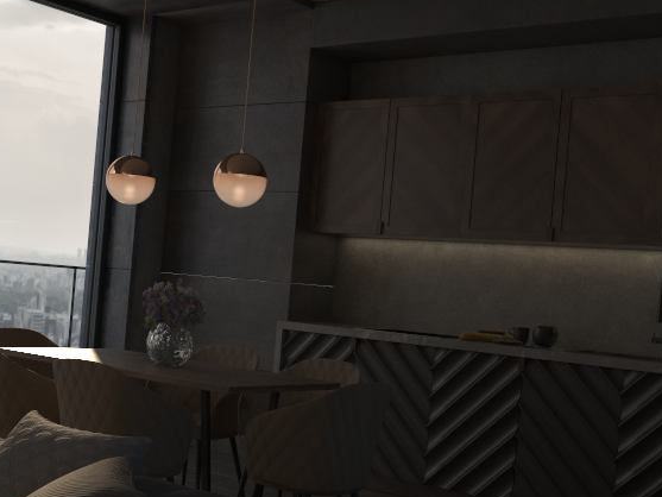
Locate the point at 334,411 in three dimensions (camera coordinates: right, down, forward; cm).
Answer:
(1, 62, 399)

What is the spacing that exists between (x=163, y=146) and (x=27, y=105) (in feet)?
3.53

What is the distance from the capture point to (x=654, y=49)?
616 cm

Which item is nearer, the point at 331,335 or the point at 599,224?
the point at 599,224

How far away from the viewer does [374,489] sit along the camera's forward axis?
6.32 m

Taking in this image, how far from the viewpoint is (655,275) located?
605 cm

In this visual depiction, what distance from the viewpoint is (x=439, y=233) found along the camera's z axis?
6.45 metres

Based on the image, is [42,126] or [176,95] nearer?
[42,126]

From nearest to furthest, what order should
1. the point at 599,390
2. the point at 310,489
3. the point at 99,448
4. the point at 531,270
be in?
the point at 99,448, the point at 310,489, the point at 599,390, the point at 531,270

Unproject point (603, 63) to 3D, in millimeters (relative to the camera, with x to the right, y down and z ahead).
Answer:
(1578, -1076, 6327)

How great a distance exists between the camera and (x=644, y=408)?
5430 millimetres

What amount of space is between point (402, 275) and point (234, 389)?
9.94ft

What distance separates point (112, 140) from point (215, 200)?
881 mm

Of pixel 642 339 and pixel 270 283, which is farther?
pixel 270 283

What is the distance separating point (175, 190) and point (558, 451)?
11.0 ft

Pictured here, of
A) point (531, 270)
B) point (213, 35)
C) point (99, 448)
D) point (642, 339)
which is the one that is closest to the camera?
point (99, 448)

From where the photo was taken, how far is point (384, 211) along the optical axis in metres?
6.69

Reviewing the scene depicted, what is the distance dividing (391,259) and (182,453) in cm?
316

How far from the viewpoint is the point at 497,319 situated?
6.57m

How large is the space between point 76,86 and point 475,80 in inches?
107

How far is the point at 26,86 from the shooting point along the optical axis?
685cm

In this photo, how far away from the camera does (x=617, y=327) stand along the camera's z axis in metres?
6.14

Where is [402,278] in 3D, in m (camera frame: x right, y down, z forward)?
(0.46, 0.20, 6.98)
